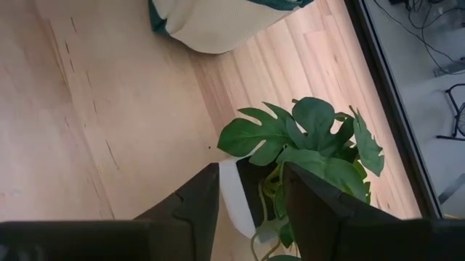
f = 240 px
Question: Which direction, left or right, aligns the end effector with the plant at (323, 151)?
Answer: Right

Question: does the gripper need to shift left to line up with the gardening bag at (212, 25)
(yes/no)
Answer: Yes

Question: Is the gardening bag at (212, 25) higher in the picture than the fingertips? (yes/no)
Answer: Yes

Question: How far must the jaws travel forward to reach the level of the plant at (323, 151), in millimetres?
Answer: About 33 millimetres

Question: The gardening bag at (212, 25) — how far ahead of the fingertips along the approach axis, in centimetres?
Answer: About 12 centimetres

